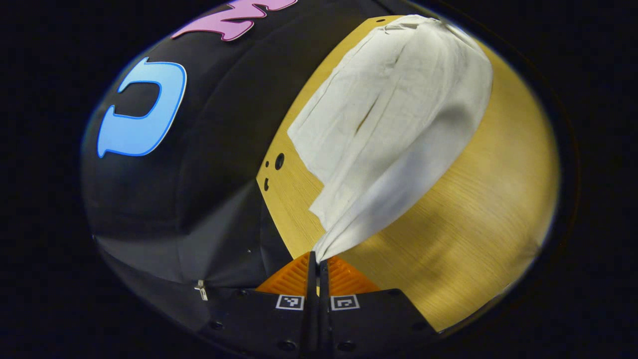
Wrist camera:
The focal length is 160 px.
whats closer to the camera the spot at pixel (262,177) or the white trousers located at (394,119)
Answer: The white trousers located at (394,119).
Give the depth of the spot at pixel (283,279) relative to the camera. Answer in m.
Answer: 0.091 m.
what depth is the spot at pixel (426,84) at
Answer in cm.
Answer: 15.7 cm.
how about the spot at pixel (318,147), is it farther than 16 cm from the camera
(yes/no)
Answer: Yes.
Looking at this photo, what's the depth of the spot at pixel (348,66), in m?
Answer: 0.309 m.
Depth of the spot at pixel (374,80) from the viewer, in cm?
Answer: 24.5 cm.
